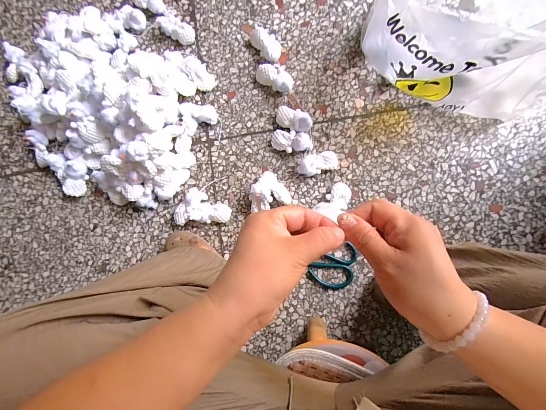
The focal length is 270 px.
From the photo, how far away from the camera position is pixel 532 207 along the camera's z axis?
57.5 cm

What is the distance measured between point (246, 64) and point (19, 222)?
2.223 ft

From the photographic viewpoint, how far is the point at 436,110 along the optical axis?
0.610m

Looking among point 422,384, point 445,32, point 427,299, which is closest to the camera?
point 427,299

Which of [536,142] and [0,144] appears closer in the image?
[536,142]

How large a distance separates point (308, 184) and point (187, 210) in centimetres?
27.6

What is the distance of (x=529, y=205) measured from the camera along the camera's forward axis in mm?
576

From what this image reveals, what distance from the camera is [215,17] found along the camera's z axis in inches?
26.77

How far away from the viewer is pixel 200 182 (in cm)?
63.6

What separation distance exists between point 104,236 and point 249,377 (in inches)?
20.20

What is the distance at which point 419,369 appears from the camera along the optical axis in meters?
0.309

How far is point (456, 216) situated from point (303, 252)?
53.9 centimetres

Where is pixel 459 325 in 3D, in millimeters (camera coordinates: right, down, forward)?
(122, 79, 179)

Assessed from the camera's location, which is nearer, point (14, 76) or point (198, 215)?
point (198, 215)

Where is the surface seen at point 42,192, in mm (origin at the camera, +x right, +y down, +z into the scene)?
(-571, -32, 672)

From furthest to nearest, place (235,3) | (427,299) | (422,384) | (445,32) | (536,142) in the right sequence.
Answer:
1. (235,3)
2. (536,142)
3. (445,32)
4. (422,384)
5. (427,299)

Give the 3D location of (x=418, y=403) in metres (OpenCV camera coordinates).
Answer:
(0.149, 0.203, 0.279)

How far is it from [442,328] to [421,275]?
0.036 meters

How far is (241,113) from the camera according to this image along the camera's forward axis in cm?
64.5

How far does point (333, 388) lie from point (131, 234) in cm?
53.0

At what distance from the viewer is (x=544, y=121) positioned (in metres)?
0.595

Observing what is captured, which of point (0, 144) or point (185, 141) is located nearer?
point (185, 141)

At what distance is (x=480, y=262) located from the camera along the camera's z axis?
417 millimetres
